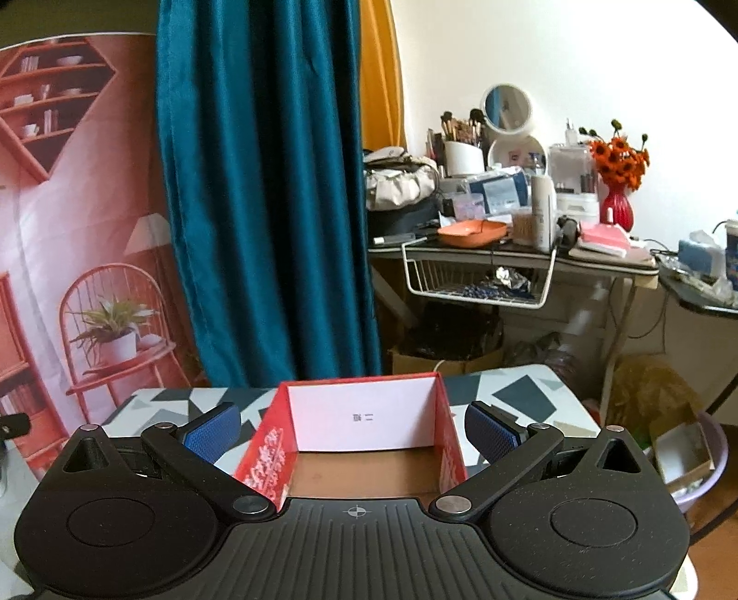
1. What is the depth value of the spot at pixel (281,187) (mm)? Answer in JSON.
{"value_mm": 644}
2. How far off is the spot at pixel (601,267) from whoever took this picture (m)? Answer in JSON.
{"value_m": 0.50}
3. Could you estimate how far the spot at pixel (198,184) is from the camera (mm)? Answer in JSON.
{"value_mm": 577}
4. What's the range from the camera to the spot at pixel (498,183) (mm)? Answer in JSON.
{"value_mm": 841}
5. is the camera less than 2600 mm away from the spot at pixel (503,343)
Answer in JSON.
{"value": true}
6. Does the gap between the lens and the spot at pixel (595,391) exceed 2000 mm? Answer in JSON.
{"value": false}
